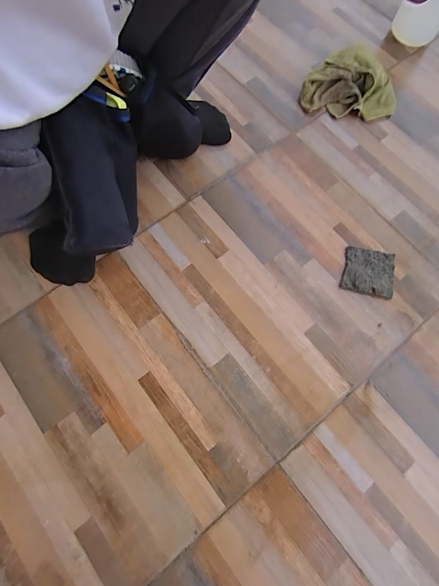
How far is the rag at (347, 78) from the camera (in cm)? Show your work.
Edges: (298, 99), (395, 99)
True size ≈ 19.0 cm
Size in pixels = 395 − 298 = 97 px
Focal length ≈ 300 px
Depth = focal length × true size / size in pixels = 300 × 19.0 / 97 = 58.8 cm
